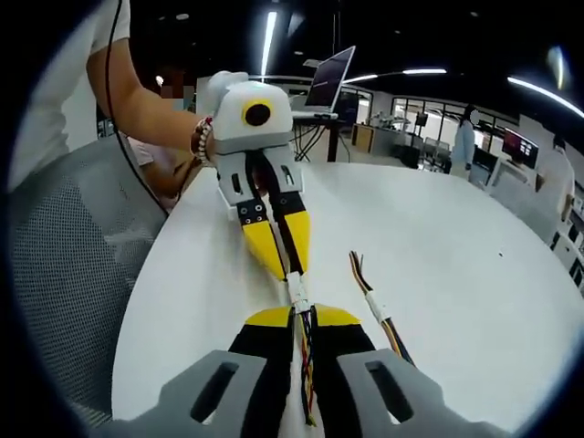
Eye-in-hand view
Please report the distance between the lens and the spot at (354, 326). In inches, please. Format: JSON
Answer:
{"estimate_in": 3.2}
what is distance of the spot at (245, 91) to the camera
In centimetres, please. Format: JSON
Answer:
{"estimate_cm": 13.4}
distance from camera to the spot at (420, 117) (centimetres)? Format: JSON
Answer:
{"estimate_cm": 352.3}
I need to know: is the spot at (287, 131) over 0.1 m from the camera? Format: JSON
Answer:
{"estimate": true}
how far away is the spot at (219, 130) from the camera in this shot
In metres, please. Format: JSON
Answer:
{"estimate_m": 0.151}
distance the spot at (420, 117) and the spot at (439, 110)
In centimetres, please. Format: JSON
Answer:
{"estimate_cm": 160.8}
